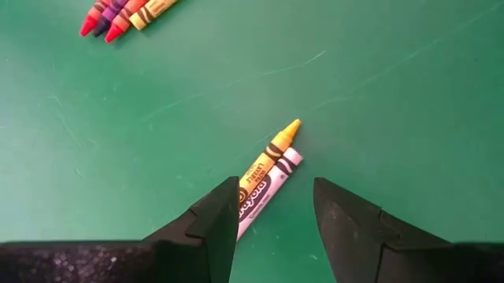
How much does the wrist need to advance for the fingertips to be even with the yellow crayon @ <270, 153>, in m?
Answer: 0.019 m
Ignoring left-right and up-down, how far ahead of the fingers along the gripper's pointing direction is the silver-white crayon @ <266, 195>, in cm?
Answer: 1.0 cm
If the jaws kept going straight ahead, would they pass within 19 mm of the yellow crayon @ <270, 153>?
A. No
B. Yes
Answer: B
